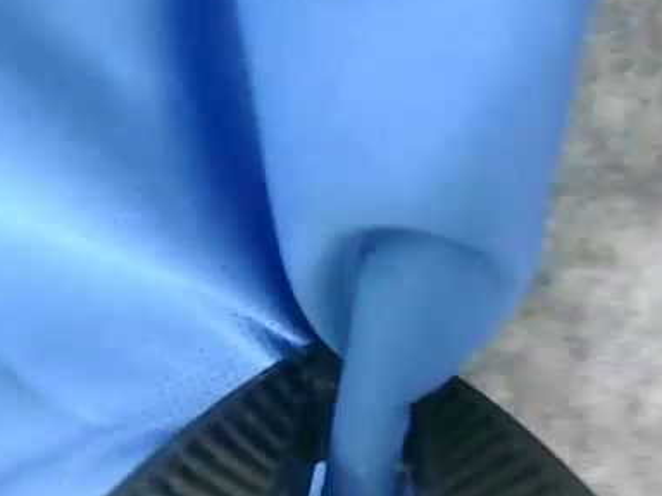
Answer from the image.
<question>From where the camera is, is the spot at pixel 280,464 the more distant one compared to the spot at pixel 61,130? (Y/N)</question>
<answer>N</answer>
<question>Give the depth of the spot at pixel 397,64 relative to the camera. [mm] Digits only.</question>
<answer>111</answer>
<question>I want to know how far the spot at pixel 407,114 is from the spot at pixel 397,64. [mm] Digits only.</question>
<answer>7</answer>
